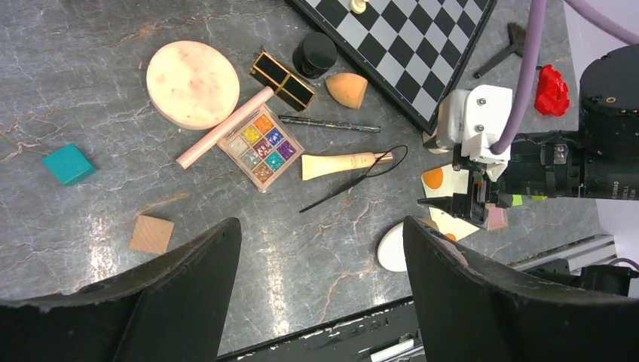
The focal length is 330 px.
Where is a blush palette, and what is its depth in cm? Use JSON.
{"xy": [260, 145], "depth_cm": 36.0}
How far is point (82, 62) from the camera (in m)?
0.296
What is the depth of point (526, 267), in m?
0.555
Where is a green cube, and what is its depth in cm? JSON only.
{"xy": [67, 164], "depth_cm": 26.4}
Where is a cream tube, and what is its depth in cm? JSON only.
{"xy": [318, 165], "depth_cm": 38.2}
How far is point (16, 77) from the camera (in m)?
0.274
